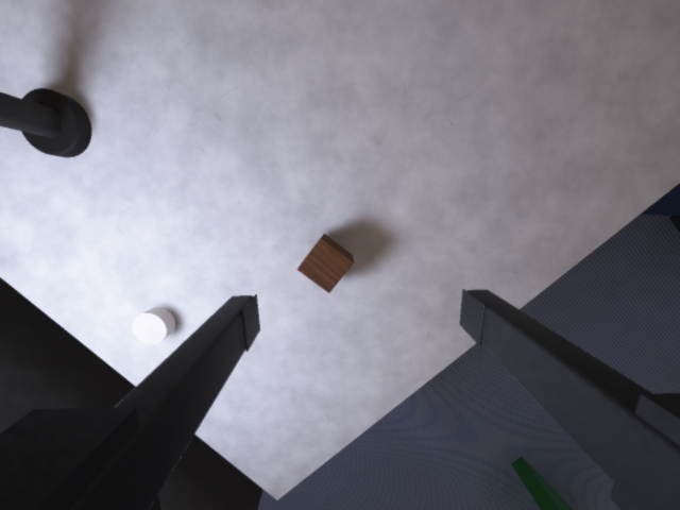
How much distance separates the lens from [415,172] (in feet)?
1.29

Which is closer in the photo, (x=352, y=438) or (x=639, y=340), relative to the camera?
(x=352, y=438)

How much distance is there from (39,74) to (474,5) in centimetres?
62.7

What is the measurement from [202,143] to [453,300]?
1.547 feet

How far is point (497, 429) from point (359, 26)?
208.5 cm

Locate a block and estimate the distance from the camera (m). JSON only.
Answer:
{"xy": [326, 264], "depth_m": 0.361}

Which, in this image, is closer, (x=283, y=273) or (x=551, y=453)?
(x=283, y=273)

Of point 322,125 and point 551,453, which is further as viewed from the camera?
point 551,453

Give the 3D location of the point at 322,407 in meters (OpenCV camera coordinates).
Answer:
(-0.033, 0.283, 0.473)

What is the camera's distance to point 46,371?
1.500 feet

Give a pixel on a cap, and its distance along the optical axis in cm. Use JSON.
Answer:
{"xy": [153, 325], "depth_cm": 41.9}

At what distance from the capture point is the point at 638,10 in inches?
13.72

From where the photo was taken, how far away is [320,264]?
0.36 m

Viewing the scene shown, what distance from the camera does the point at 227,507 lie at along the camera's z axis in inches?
20.46

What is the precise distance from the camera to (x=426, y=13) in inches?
13.84

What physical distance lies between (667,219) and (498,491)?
188.4cm

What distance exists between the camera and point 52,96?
1.174 ft

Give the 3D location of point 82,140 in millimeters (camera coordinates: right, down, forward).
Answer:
(-381, -169, 377)

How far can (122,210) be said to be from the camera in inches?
16.03
